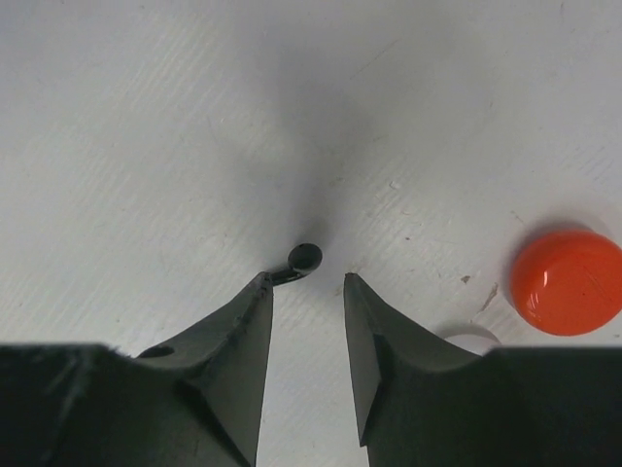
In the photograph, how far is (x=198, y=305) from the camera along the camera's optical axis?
0.605ft

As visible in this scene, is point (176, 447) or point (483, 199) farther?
point (483, 199)

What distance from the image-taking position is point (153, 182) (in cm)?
16.7

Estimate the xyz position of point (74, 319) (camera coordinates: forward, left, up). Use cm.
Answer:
(18.6, 11.8, -4.1)

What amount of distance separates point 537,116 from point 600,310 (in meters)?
0.09

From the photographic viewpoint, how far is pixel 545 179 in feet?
0.55

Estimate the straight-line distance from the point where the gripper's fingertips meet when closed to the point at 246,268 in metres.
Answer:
0.04

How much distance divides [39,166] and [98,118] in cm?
3.6

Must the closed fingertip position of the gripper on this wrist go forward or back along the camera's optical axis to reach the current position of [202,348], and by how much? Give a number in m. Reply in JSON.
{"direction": "back", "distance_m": 0.073}

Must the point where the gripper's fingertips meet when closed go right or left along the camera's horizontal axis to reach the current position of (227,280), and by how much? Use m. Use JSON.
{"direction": "left", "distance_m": 0.039}

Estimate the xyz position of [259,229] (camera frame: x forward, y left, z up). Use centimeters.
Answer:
(17.3, 2.4, 0.3)

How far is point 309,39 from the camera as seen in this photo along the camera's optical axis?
0.496 ft

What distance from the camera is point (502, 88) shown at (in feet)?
0.51

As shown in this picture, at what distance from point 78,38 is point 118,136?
4.0cm

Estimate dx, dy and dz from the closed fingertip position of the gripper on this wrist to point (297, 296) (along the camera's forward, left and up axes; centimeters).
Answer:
(3.4, 0.6, -1.1)

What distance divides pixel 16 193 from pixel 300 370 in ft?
0.52

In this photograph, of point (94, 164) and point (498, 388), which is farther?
point (94, 164)

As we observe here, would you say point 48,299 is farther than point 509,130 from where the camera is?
Yes

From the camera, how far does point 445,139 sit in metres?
0.16

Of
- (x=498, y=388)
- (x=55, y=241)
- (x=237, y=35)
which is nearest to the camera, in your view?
(x=498, y=388)

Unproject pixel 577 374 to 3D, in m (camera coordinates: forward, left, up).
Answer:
(0.033, -0.023, -0.012)

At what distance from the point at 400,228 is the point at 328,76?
2.88 inches

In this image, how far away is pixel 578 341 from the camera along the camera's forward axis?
0.19 m

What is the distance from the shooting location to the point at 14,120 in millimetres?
159

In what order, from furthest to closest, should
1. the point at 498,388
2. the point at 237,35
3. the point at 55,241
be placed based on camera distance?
1. the point at 55,241
2. the point at 237,35
3. the point at 498,388

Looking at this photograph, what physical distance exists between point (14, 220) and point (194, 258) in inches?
3.30

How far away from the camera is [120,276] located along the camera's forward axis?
180mm
